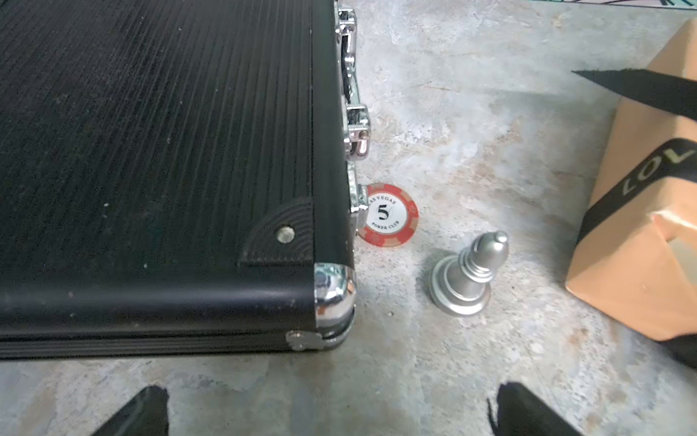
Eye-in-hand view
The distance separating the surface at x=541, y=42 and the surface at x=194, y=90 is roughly 28.9 centimetres.
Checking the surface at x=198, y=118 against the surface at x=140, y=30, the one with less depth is the surface at x=198, y=118.
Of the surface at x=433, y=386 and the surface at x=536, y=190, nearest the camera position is the surface at x=433, y=386.
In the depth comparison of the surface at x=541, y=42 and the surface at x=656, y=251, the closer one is the surface at x=656, y=251.
